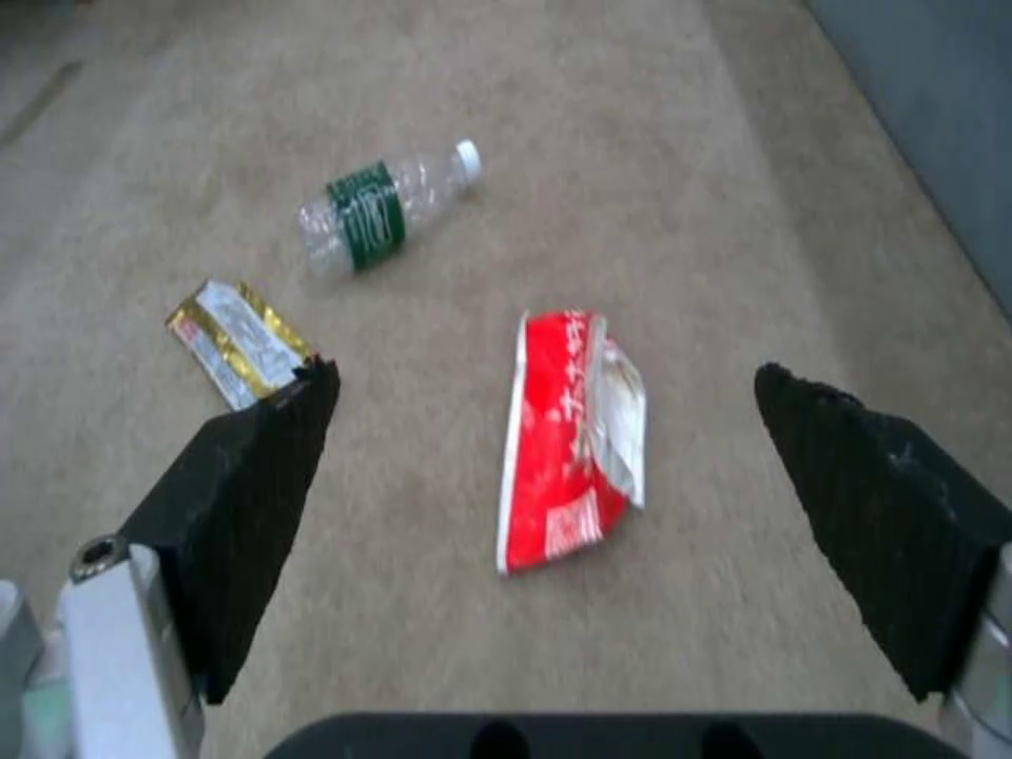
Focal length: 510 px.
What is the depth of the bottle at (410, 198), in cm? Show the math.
Real size: about 17.5 cm
Edge pixels: (305, 244), (480, 168)
Size in pixels = sqrt((480 - 305)^2 + (244 - 168)^2) = 191 px
Depth = focal length * real size / size in pixels = 510 * 17.5 / 191 = 46.7 cm
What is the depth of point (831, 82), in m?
0.566
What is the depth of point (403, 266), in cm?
48.6
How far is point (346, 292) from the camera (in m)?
0.476
